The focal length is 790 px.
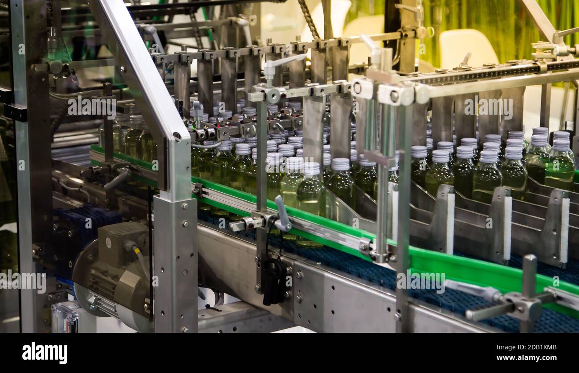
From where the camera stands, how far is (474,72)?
2.19 metres

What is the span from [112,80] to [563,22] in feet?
11.3

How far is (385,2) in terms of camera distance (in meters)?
3.68

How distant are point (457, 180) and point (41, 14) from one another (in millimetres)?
1293

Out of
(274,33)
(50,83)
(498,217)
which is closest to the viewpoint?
(498,217)

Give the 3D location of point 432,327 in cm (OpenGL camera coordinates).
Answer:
(32, -31, -177)

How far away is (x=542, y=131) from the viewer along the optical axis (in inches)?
92.0

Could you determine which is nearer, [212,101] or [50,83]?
[50,83]

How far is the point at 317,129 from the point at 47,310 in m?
1.06

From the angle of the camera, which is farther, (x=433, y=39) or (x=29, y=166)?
(x=433, y=39)

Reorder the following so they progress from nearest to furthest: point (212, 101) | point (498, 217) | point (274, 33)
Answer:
point (498, 217) → point (212, 101) → point (274, 33)

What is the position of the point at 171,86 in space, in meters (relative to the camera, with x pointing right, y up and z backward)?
(-0.50, 0.43, -3.40)

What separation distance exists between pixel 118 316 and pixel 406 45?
200 cm

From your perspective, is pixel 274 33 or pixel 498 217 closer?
pixel 498 217

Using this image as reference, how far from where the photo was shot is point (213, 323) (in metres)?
2.16

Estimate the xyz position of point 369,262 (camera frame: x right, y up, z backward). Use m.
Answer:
(0.21, -0.20, -2.08)

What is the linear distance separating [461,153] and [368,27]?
2.63 m

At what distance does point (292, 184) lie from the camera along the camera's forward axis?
220cm

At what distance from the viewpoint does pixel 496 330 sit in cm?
170

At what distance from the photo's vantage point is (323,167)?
224cm

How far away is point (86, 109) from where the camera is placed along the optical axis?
2.46 meters

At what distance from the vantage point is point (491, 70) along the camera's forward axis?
7.30 feet

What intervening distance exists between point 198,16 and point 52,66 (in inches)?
111
